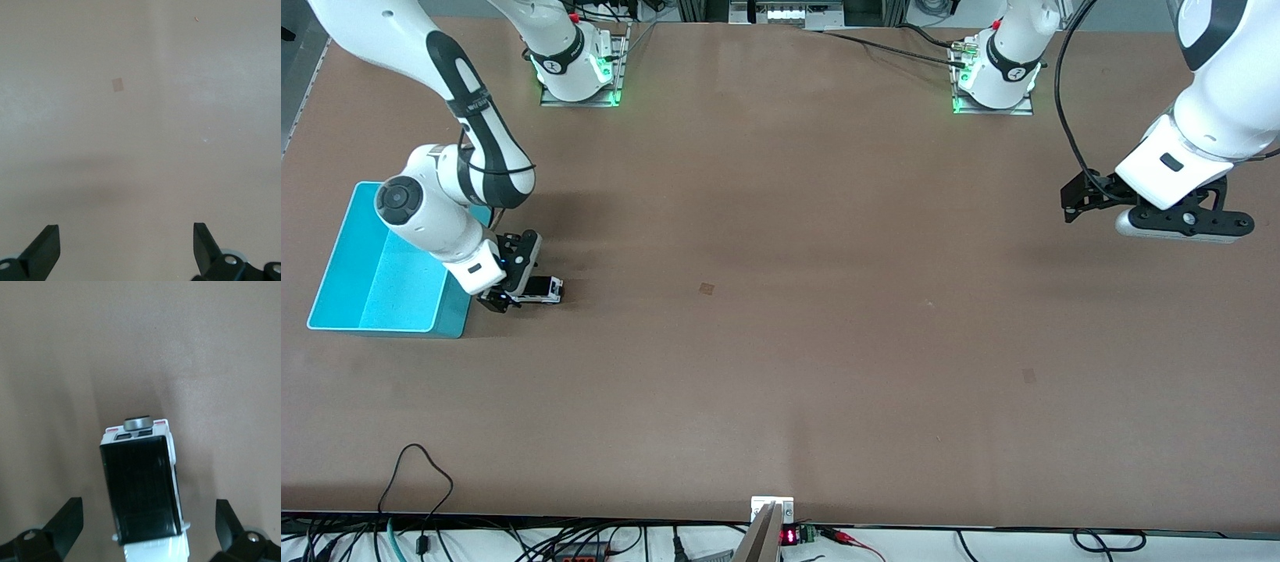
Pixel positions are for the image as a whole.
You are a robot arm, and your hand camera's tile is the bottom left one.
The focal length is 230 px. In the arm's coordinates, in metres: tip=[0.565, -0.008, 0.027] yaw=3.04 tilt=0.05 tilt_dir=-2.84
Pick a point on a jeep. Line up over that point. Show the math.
Jeep: at (143, 482)
Spot straight below the gripper: (151, 504)
Error right in the picture: about -0.004 m
Error up in the picture: about 0.026 m
Picture right, in the arm's axes = (cos(yaw), sin(yaw)) = (cos(3.04), sin(3.04)) = (-0.995, 0.101)
Picture up, in the arm's axes = (-sin(yaw), cos(yaw)) = (-0.101, -0.995)
Move = error right * picture right + error up * picture up = -0.004 * (-0.995, 0.101) + 0.026 * (-0.101, -0.995) = (0.001, -0.026) m
Target = tip + move = (0.565, -0.008) + (0.001, -0.026) = (0.566, -0.034) m
Length of the move = sqrt(0.001^2 + (-0.026)^2) = 0.026 m
Lined up before the move (within 0.02 m)? 0.026 >= 0.02, so no
